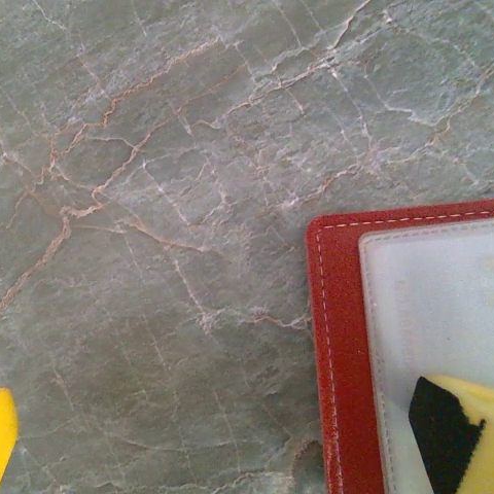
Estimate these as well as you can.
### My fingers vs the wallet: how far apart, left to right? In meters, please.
0.046 m right.

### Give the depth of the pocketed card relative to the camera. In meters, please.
0.095 m.

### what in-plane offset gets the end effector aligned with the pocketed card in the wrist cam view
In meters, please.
0.057 m right / 0.022 m up.

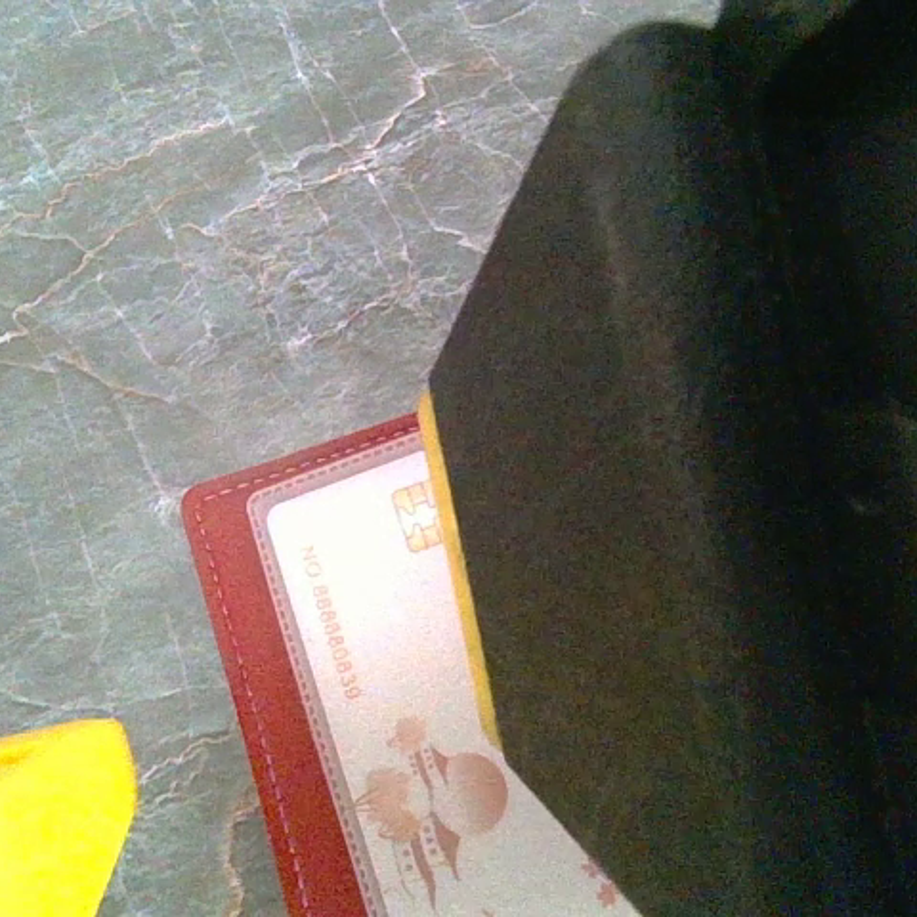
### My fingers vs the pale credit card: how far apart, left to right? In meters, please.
0.008 m left.

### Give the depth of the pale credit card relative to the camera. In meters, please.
0.122 m.

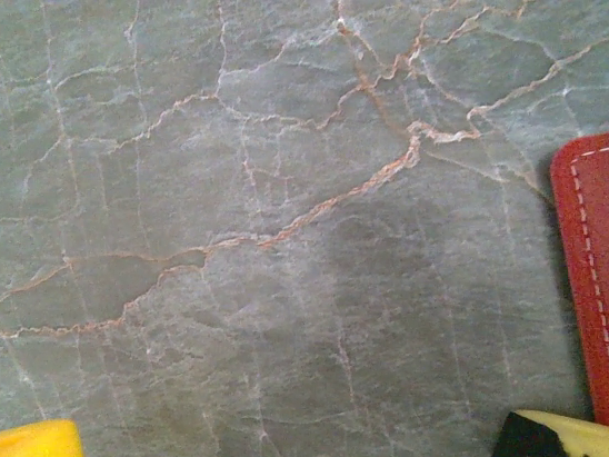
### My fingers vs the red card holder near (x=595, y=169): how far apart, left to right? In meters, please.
0.060 m right.

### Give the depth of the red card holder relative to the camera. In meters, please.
0.086 m.

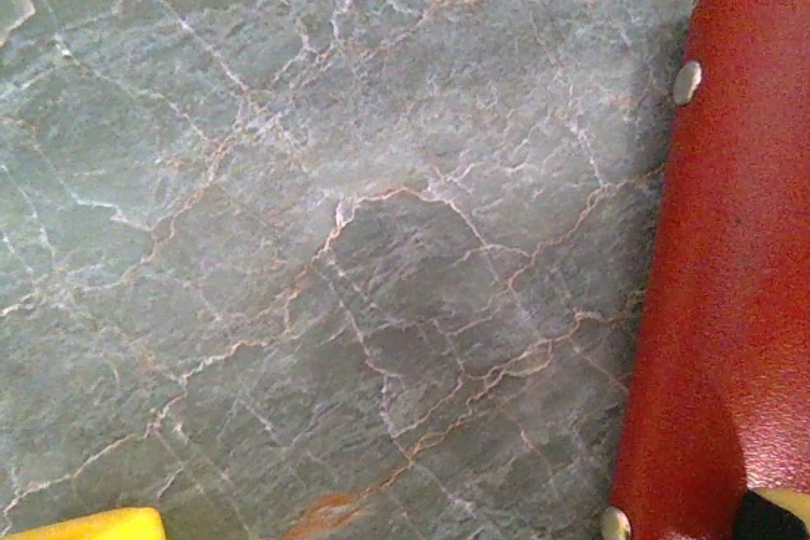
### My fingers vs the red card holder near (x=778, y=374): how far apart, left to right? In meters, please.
0.051 m right.

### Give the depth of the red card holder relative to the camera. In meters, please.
0.089 m.

